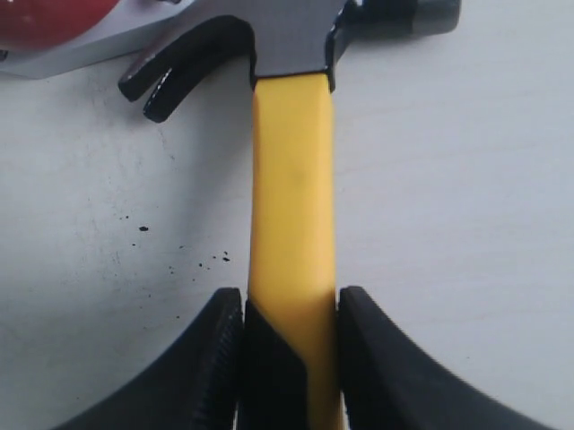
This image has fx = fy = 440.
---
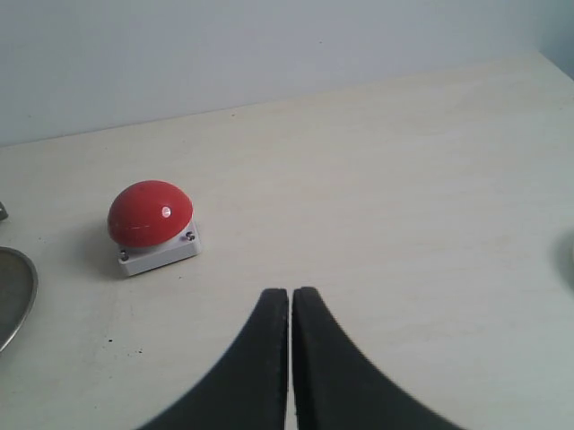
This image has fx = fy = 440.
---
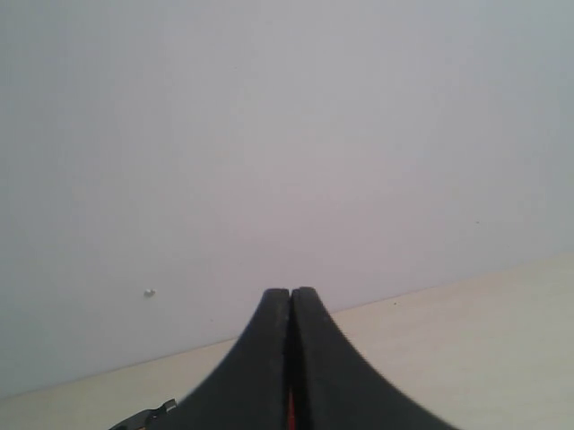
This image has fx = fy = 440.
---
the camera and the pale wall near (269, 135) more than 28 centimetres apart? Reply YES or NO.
YES

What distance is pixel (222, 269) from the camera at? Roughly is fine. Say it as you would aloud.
Seventy-three centimetres

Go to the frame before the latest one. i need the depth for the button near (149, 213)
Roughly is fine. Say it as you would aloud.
Forty-four centimetres

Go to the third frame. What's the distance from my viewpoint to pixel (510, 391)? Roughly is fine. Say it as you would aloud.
Forty-two centimetres

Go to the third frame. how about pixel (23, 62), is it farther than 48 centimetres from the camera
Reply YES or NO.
YES

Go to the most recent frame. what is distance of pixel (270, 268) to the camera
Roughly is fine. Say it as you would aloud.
Seventy-one centimetres

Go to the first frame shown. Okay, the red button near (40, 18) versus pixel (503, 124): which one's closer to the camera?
The red button near (40, 18)

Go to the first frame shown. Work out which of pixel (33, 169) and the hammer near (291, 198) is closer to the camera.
The hammer near (291, 198)

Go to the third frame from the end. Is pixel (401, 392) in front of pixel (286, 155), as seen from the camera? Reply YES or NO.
YES

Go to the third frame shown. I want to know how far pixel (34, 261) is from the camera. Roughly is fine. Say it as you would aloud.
Seventy-seven centimetres

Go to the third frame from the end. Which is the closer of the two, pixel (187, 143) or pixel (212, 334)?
Pixel (212, 334)

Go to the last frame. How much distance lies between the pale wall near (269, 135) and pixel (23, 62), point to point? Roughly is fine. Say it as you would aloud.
Thirty-eight centimetres

